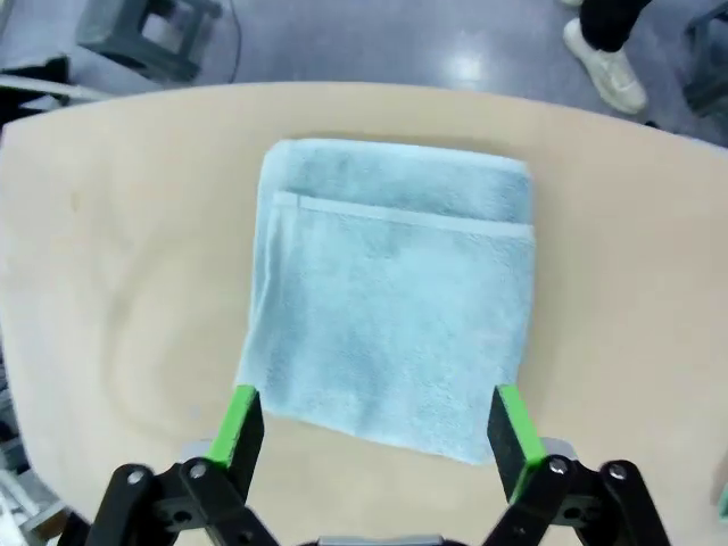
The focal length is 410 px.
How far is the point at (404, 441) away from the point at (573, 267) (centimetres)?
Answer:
Around 15 centimetres.
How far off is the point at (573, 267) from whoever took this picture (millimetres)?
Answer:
Somewhere near 227 millimetres.
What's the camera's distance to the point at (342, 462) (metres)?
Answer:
Approximately 0.30 metres.
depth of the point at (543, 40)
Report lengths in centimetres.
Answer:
Estimated at 93 centimetres.
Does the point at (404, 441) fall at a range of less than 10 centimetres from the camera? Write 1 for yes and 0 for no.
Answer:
0
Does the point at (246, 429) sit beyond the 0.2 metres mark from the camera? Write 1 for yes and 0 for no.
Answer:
0
